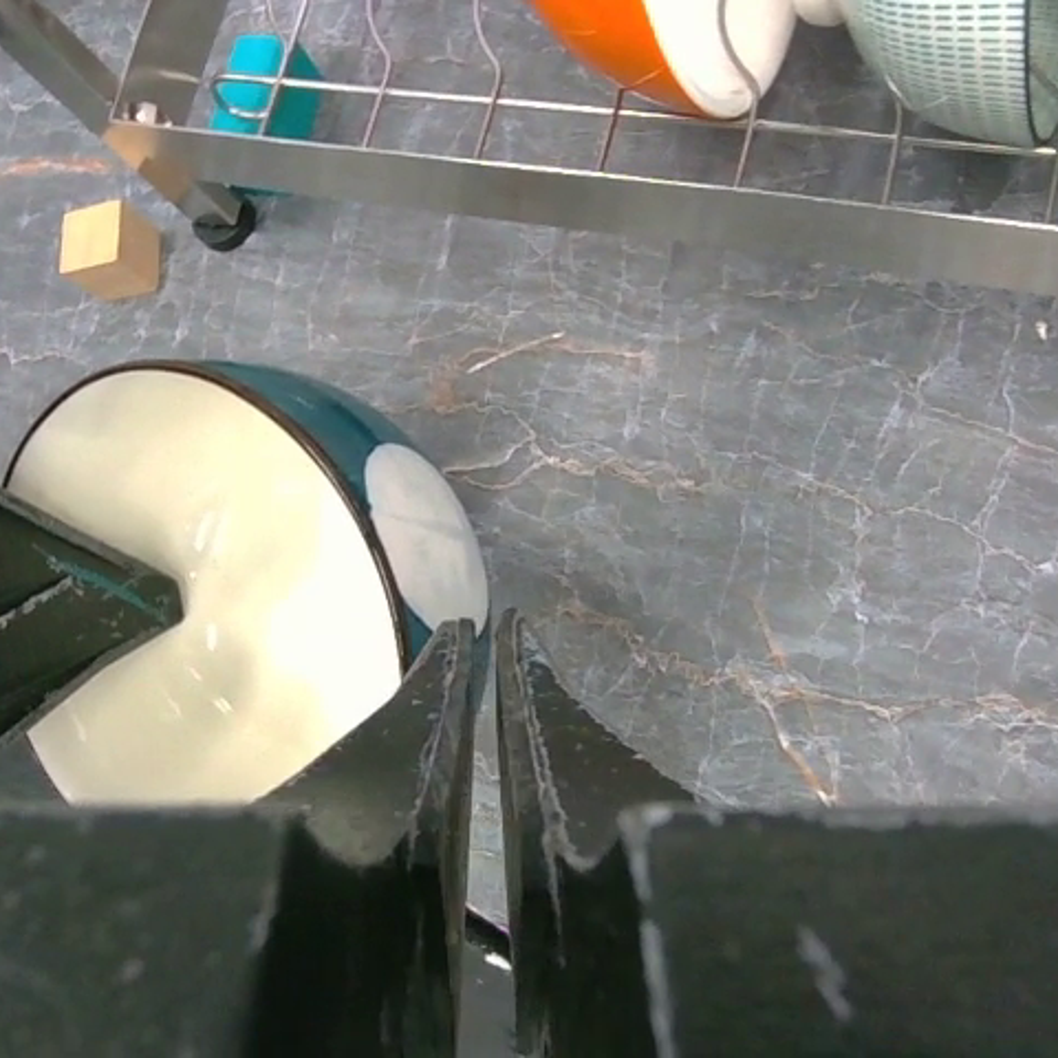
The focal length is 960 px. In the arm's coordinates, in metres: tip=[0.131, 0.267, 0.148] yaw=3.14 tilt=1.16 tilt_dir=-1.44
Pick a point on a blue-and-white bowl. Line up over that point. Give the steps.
Blue-and-white bowl: at (223, 468)
Where the gripper would land: (631, 703)
Offset right in the image ≈ -0.076 m
Offset up in the image ≈ 0.048 m
Image right, in the arm's axes = (cos(yaw), sin(yaw)) = (cos(3.14), sin(3.14)) = (-1.000, 0.002)
Image up, in the arm's axes = (-sin(yaw), cos(yaw)) = (-0.002, -1.000)
Move = offset right × image right + offset up × image up = -0.076 × (-1.000, 0.002) + 0.048 × (-0.002, -1.000) = (0.076, -0.048) m
New position = tip + move = (0.131, 0.267) + (0.076, -0.048) = (0.207, 0.219) m
Length of the move = √(0.076² + (-0.048)²) = 0.090 m
Lined up to begin with (within 0.02 m)? 0.090 ≥ 0.02, so no
